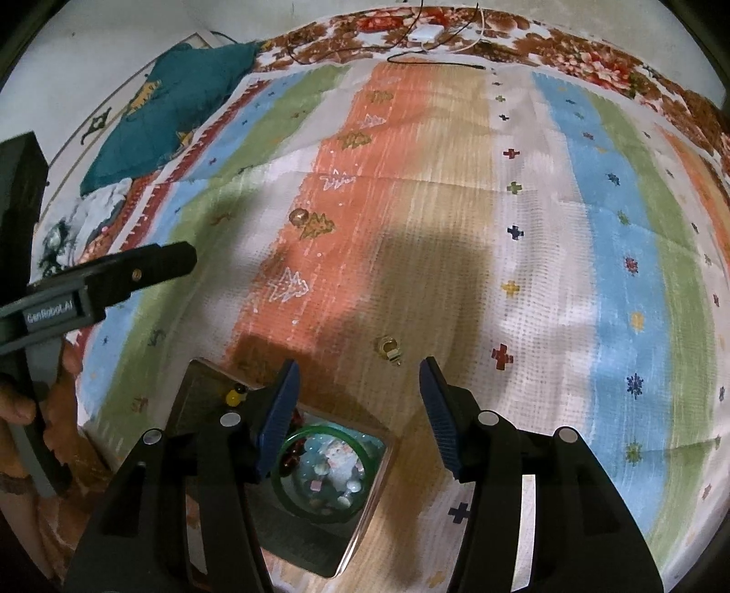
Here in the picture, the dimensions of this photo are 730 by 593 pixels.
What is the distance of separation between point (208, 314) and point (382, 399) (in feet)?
0.613

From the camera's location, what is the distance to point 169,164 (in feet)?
1.456

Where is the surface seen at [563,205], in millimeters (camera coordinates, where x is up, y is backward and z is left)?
(95, -219, -202)

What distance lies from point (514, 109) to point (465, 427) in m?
0.441

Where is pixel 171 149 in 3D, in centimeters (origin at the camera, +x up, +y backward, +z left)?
(32.2, -43.6, 41.6)

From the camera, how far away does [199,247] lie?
0.300 meters

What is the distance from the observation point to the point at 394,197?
268 millimetres

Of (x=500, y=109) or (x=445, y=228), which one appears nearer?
(x=445, y=228)

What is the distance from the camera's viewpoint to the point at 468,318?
20.4 centimetres

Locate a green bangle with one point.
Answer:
[318, 475]

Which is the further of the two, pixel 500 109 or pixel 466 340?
pixel 500 109

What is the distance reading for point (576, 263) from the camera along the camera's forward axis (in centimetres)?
19.6

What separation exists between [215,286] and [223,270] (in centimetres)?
2.0

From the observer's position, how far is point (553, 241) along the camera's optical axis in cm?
20.9

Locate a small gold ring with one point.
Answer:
(389, 346)

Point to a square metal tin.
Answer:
(365, 510)

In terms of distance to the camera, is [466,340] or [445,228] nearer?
[466,340]

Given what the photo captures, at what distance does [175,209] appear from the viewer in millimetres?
358

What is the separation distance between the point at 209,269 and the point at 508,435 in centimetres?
31.0

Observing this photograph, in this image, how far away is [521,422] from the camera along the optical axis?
159mm
